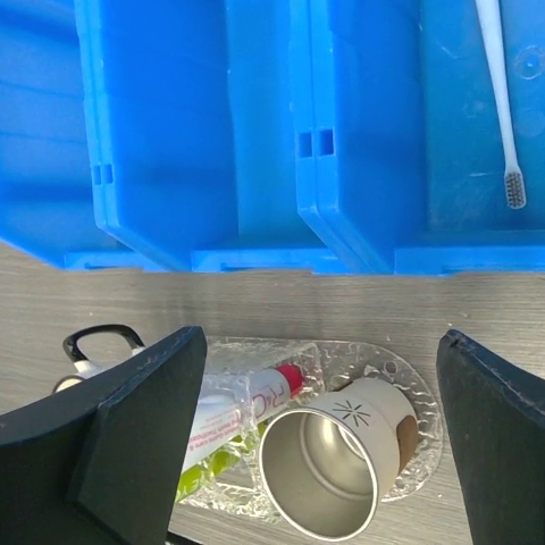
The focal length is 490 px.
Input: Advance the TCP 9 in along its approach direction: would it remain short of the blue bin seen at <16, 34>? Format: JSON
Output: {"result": true}
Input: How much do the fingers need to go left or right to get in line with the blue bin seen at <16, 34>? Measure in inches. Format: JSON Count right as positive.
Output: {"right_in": -9.3}
